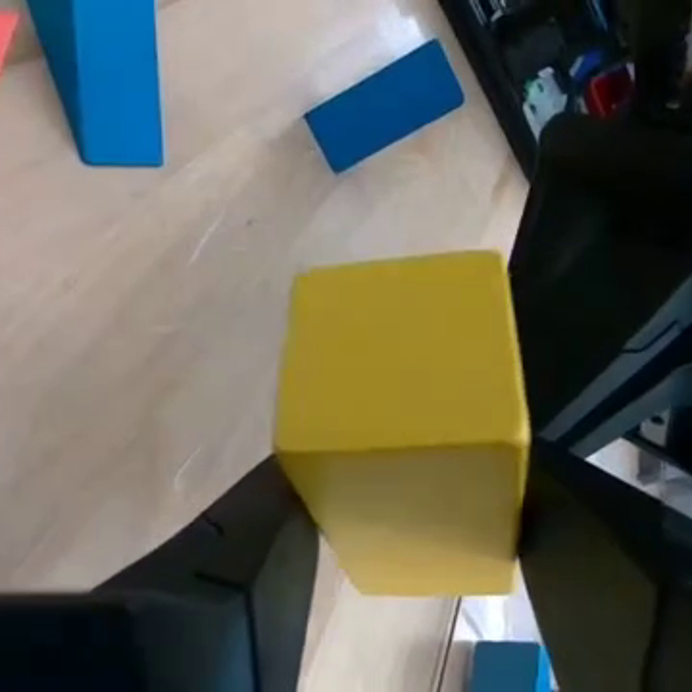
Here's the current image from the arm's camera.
Q1. the wooden block located at x=502, y=656 or the yellow block located at x=400, y=429 nearer to camera
A1. The yellow block

Q2. Determine whether the blue block located at x=408, y=95 is wider than 1.3 cm. True or false?
A2. True

Q3. Check whether the width of the yellow block located at x=400, y=429 is under 6 cm. True or false?
A3. True

Q4. Work out how long the blue block located at x=408, y=95 is.
A4. Roughly 6.3 cm

